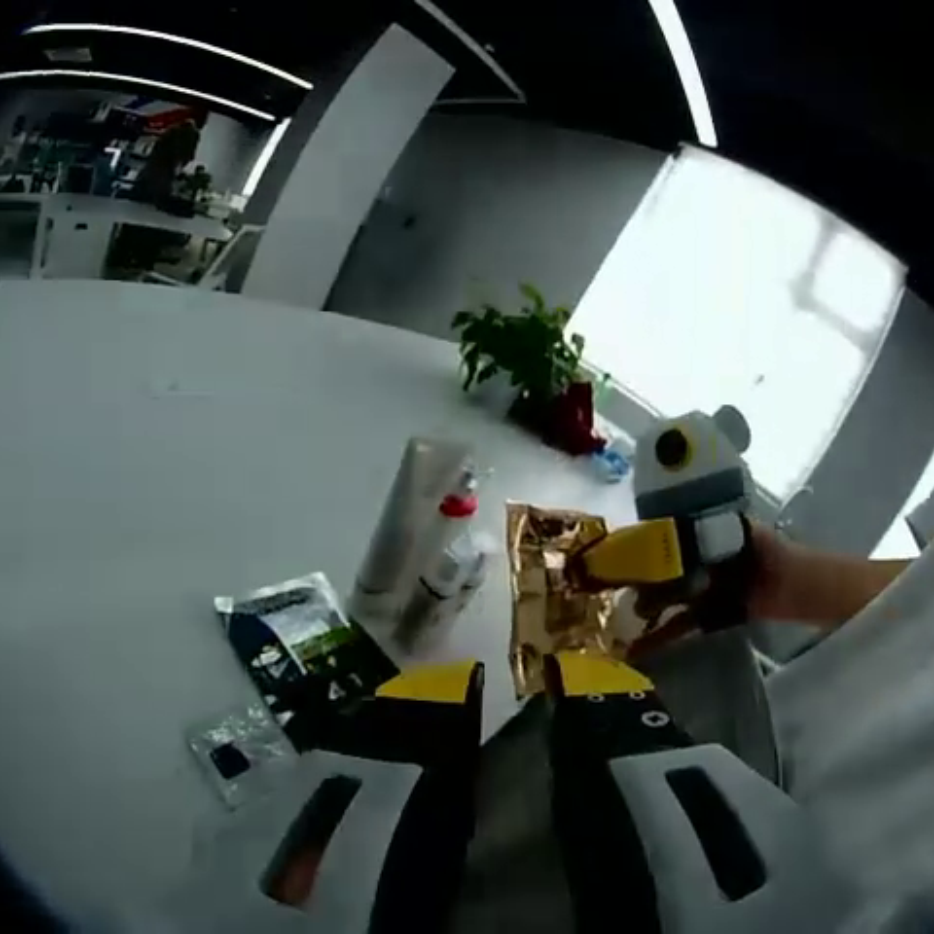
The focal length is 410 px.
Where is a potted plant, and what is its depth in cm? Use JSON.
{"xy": [522, 349], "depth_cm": 103.3}
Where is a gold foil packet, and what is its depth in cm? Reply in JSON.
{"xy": [557, 617], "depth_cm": 14.3}
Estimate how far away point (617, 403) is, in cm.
240.2
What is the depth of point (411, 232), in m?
3.011
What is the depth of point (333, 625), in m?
0.318
